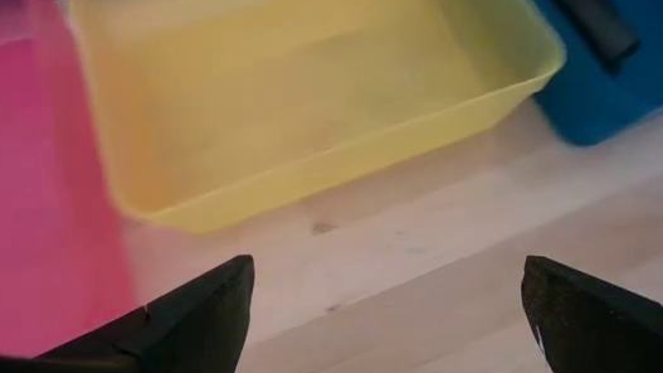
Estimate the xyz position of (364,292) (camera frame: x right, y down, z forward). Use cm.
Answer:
(2.0, 6.5, 24.6)

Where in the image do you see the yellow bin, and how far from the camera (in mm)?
(317, 80), 301 mm

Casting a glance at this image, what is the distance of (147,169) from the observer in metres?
0.261

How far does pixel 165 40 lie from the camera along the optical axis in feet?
1.028

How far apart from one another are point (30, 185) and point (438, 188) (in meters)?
0.269

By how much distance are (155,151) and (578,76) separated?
10.72 inches

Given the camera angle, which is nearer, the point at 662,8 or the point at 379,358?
the point at 379,358

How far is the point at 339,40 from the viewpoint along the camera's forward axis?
31.3 centimetres

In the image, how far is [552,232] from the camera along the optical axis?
25.7 centimetres

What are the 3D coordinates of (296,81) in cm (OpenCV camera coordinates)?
(-2.5, -7.7, 30.1)

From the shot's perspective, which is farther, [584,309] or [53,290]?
[53,290]

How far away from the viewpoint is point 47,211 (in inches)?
10.50

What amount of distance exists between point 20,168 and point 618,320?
33.4 centimetres

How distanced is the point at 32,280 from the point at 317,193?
182mm

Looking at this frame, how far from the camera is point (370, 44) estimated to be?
31.1cm

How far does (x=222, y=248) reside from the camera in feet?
0.842

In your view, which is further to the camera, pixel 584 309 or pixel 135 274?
pixel 135 274

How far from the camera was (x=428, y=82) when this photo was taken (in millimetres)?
299
